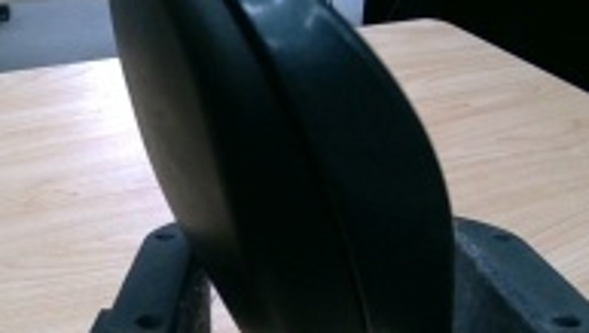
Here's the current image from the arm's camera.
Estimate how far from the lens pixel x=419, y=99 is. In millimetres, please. I'd say 589 millimetres.
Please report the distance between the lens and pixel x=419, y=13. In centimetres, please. I'd say 158.0 centimetres.
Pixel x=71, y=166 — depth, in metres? About 0.427 metres.
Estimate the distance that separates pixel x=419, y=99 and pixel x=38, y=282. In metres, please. 0.370 metres or so.
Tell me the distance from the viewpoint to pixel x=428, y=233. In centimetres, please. About 7.5 centimetres.
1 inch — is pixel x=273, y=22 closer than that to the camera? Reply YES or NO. NO
